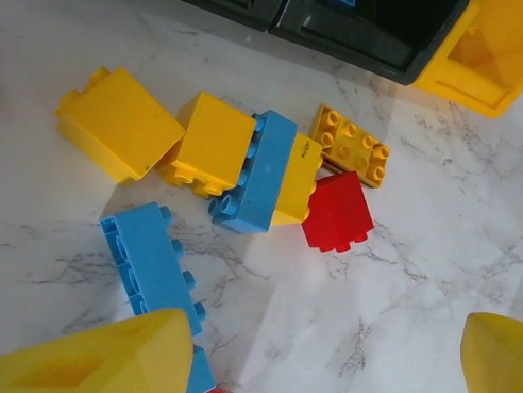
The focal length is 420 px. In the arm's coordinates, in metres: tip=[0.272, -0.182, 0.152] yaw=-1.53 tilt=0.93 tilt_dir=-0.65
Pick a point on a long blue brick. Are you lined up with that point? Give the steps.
Long blue brick: pixel (144, 249)
Going straight down, the gripper lands at: (162, 298)
Offset right in the picture ≈ -0.009 m
Offset up in the picture ≈ 0.020 m
Picture right, in the arm's axes = (cos(yaw), sin(yaw)) = (cos(-1.53), sin(-1.53)) = (0.041, -0.999)
Picture up, in the arm's axes = (-sin(yaw), cos(yaw)) = (0.999, 0.041)
Move = offset right · picture right + offset up · picture up = -0.009 · (0.041, -0.999) + 0.020 · (0.999, 0.041) = (0.020, 0.010) m
Target = tip + move = (0.272, -0.182) + (0.020, 0.010) = (0.292, -0.172) m
Length of the move = √(0.020² + 0.010²) = 0.022 m
Lined up (within 0.02 m)? 0.022 ≥ 0.02, so no
